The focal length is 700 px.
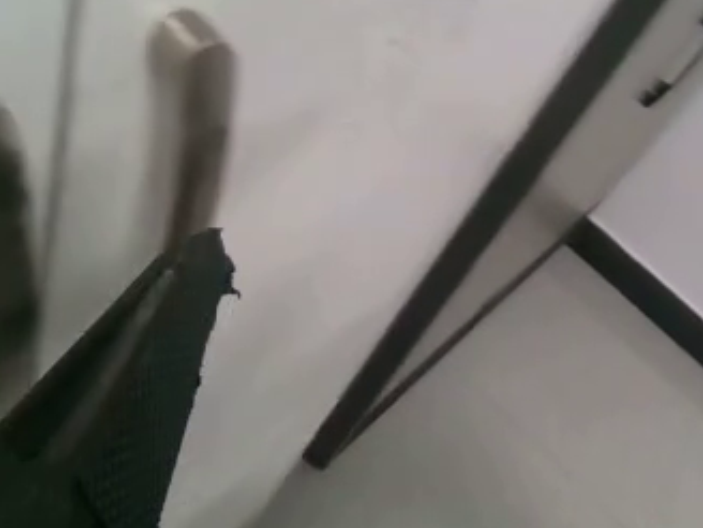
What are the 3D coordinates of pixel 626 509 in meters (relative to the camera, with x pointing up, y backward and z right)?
(-0.400, -1.078, 0.447)

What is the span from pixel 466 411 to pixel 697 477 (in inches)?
19.55

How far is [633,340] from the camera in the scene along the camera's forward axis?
1.325m

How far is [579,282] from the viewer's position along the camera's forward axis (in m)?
1.346

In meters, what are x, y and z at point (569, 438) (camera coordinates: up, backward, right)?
(-0.290, -1.113, 0.360)

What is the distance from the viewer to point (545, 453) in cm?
107.5

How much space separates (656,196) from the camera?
4.030 ft

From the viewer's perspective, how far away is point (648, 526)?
1.076 metres

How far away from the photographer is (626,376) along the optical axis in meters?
1.255

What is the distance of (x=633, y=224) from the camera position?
4.195 ft

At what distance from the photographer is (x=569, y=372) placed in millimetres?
1198

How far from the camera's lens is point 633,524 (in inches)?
41.97

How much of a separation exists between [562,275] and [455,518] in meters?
0.578

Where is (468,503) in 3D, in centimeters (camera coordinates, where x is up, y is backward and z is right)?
(-33.9, -96.7, 16.6)
